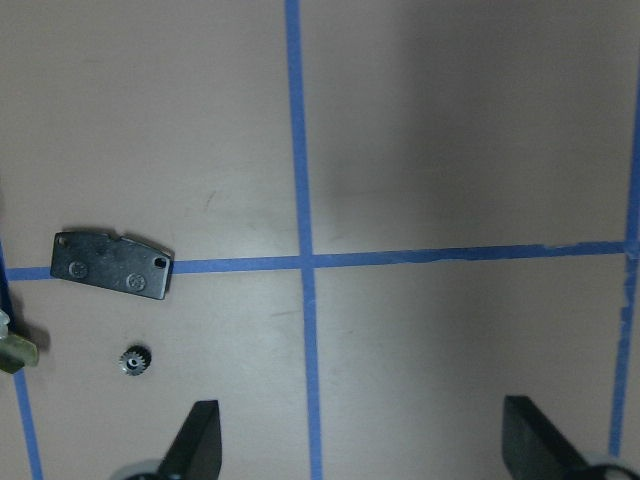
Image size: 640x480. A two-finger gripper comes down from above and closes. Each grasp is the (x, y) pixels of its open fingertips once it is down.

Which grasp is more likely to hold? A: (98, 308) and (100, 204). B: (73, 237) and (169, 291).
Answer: A

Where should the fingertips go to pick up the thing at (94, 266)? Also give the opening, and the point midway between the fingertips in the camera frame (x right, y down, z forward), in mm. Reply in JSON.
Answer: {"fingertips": [[110, 298], [119, 219]], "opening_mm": 64, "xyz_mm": [-159, 14, 354]}

